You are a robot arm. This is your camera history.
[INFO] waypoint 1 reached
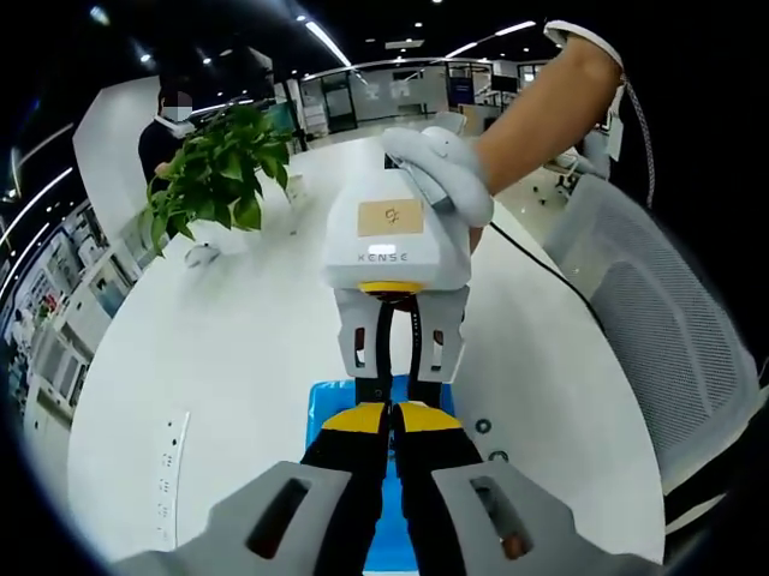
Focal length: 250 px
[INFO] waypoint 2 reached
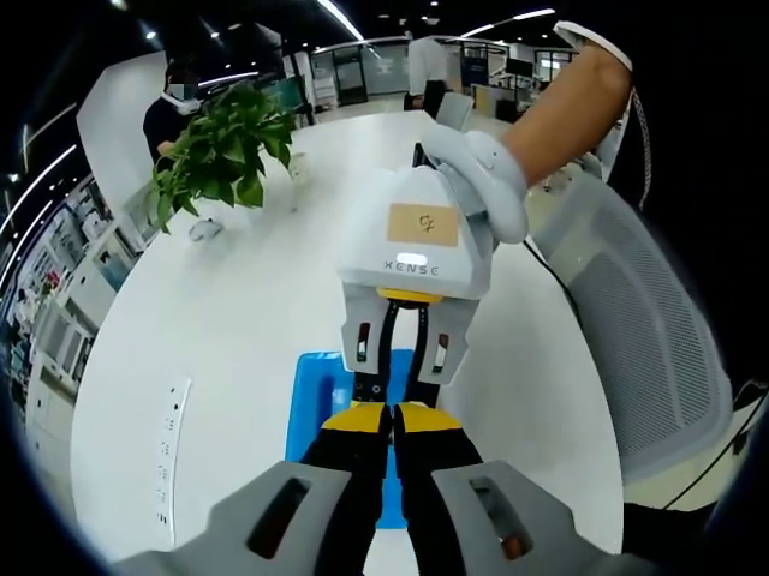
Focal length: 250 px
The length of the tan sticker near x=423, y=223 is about 25 millimetres.
